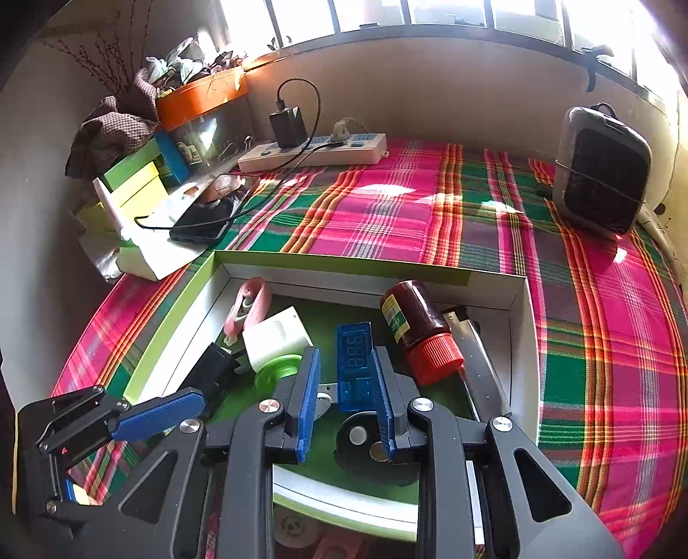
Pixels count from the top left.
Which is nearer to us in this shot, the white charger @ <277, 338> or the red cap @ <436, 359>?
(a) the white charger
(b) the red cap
(b) the red cap
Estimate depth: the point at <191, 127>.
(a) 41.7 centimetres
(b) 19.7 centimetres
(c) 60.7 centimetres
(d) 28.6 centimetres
(a) 41.7 centimetres
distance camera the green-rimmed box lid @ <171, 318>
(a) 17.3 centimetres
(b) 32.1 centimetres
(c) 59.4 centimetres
(a) 17.3 centimetres
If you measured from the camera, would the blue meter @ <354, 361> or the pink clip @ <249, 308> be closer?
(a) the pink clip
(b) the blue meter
(b) the blue meter
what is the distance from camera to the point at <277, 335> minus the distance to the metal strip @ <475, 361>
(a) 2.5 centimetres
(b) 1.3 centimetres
(a) 2.5 centimetres
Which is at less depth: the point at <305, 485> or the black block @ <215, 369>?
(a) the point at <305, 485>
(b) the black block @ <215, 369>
(a) the point at <305, 485>
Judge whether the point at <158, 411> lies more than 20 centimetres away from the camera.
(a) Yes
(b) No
(b) No
